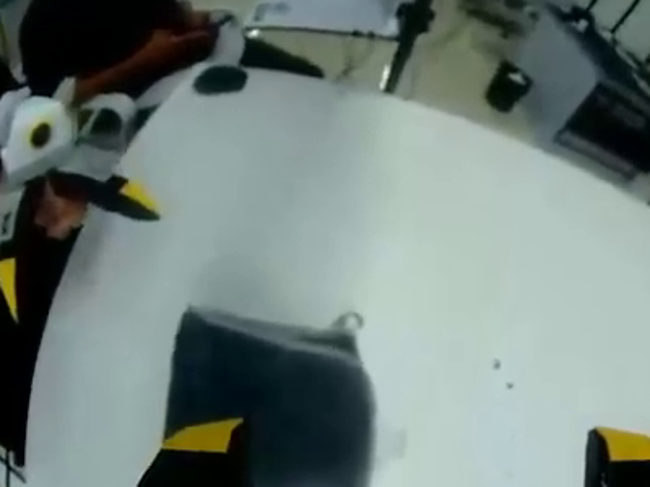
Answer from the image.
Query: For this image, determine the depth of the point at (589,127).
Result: 1.589 m.
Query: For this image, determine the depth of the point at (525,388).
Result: 0.355 m.
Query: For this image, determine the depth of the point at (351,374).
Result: 0.299 m.
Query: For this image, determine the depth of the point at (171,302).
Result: 0.370 m.
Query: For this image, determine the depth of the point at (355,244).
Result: 0.436 m.
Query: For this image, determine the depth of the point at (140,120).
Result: 0.721 m.
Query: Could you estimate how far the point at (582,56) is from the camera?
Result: 1.426 m.
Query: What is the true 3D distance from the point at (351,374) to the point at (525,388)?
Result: 0.243 m.
